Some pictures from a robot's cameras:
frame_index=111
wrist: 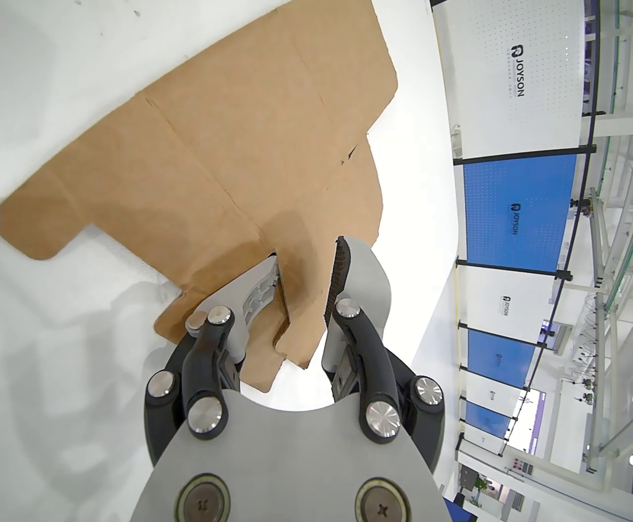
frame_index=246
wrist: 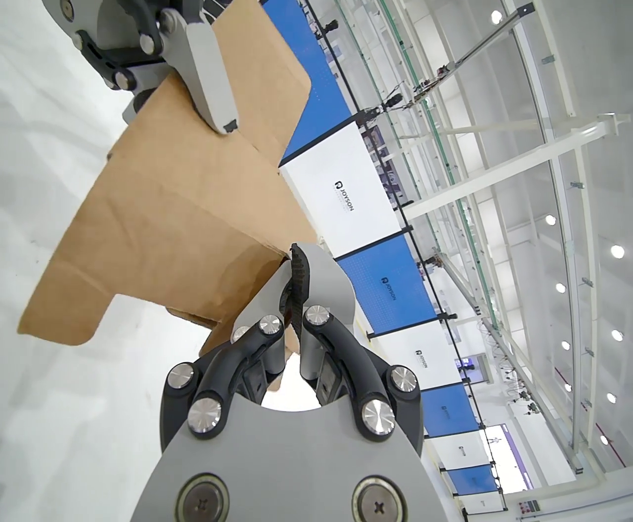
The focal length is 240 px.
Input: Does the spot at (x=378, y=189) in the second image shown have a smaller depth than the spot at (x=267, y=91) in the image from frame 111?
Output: No.
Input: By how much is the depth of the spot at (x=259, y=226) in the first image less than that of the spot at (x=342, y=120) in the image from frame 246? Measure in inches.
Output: 88.6
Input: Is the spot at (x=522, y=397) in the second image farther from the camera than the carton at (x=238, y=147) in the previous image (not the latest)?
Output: Yes.
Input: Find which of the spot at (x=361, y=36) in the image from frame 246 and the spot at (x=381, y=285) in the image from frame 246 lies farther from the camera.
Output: spot at (x=361, y=36) in the image from frame 246
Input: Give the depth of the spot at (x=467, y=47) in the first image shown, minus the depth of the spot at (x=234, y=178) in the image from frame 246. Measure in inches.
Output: 64.2
